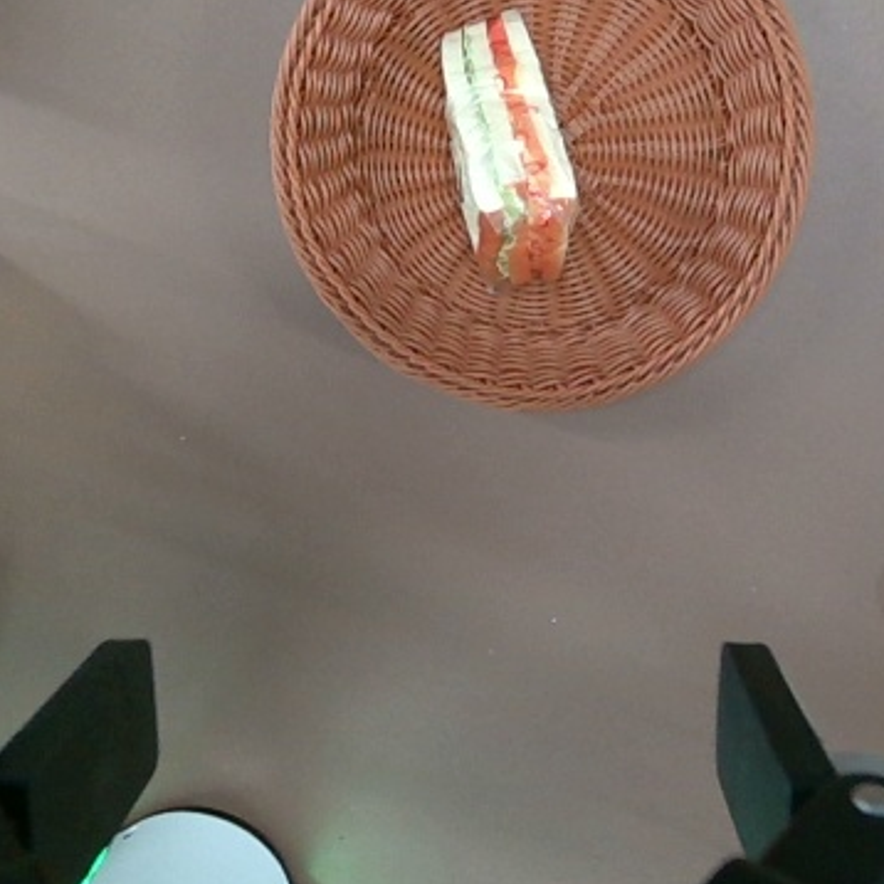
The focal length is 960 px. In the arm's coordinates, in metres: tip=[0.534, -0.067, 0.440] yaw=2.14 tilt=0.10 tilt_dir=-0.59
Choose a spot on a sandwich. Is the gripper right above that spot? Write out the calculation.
Sandwich: at (509, 151)
Spot straight below the gripper: (553, 293)
Offset right in the image ≈ -0.015 m
Offset up in the image ≈ 0.083 m
Image right, in the arm's axes = (cos(yaw), sin(yaw)) = (cos(2.14), sin(2.14)) = (-0.539, 0.842)
Image up, in the arm's axes = (-sin(yaw), cos(yaw)) = (-0.842, -0.539)
Move = offset right × image right + offset up × image up = -0.015 × (-0.539, 0.842) + 0.083 × (-0.842, -0.539) = (-0.062, -0.057) m
New position = tip + move = (0.534, -0.067) + (-0.062, -0.057) = (0.472, -0.124) m
Distance to move = √((-0.062)² + (-0.057)²) = 0.084 m
Lined up (within 0.02 m)? 0.084 ≥ 0.02, so no
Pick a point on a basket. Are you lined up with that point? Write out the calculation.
Basket: at (361, 290)
Spot straight below the gripper: (553, 293)
Offset right in the image ≈ -0.109 m
Offset up in the image ≈ 0.007 m
Image right, in the arm's axes = (cos(yaw), sin(yaw)) = (cos(2.14), sin(2.14)) = (-0.539, 0.842)
Image up, in the arm's axes = (-sin(yaw), cos(yaw)) = (-0.842, -0.539)
Move = offset right × image right + offset up × image up = -0.109 × (-0.539, 0.842) + 0.007 × (-0.842, -0.539) = (0.053, -0.096) m
New position = tip + move = (0.534, -0.067) + (0.053, -0.096) = (0.587, -0.163) m
Distance to move = √(0.053² + (-0.096)²) = 0.110 m
Lined up (within 0.02 m)? 0.110 ≥ 0.02, so no
